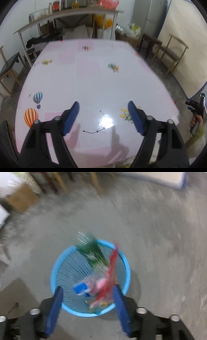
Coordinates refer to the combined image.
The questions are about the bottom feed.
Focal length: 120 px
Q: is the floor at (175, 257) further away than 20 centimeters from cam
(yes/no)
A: Yes
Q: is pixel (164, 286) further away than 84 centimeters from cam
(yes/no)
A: No
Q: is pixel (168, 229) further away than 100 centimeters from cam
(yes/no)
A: No
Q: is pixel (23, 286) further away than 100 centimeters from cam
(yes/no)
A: No
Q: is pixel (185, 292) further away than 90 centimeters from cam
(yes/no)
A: No
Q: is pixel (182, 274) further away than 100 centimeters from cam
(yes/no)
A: No
